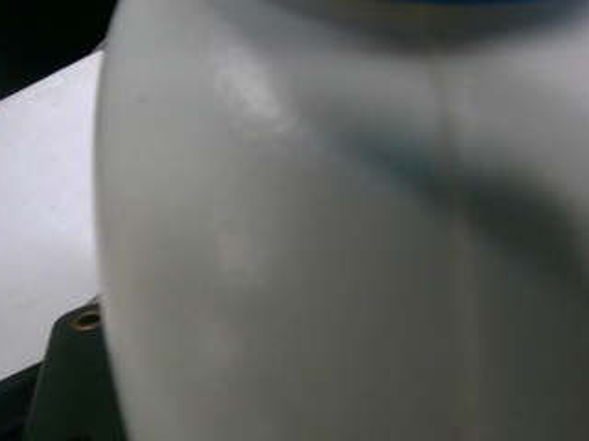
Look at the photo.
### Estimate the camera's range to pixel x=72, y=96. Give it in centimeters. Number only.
34.1

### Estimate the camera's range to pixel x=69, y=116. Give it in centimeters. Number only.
32.6

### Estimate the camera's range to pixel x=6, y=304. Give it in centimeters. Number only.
22.7

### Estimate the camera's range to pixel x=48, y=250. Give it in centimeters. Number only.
25.0

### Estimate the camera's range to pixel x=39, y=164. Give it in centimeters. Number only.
29.2

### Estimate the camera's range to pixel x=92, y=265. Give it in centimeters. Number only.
24.7

